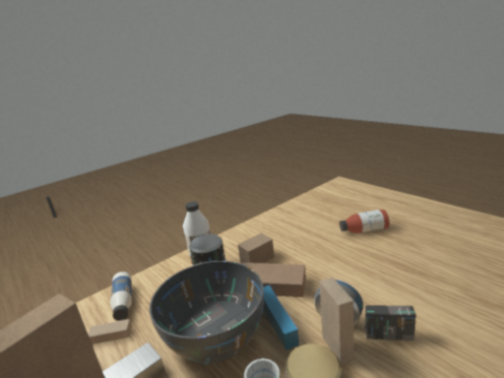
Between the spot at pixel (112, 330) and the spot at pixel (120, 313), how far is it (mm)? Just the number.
40
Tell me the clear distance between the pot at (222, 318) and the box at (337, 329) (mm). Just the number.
99
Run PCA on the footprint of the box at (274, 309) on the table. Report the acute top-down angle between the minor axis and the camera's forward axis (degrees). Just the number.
71
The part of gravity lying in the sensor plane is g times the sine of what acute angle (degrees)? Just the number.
68
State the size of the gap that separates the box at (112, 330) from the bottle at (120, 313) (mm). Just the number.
13
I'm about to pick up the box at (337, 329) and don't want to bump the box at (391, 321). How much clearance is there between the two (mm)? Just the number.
43
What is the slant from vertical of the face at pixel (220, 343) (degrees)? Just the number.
8
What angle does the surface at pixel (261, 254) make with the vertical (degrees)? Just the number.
0
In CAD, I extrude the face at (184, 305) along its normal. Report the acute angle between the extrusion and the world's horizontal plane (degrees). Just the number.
28
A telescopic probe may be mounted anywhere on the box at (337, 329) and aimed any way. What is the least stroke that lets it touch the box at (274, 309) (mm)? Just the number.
45
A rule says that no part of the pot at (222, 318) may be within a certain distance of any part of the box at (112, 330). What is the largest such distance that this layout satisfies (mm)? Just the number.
77
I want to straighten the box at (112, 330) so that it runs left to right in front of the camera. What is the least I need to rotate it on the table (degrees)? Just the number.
8
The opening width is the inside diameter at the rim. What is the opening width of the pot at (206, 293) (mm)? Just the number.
200
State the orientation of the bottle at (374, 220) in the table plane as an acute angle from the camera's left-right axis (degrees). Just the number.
7
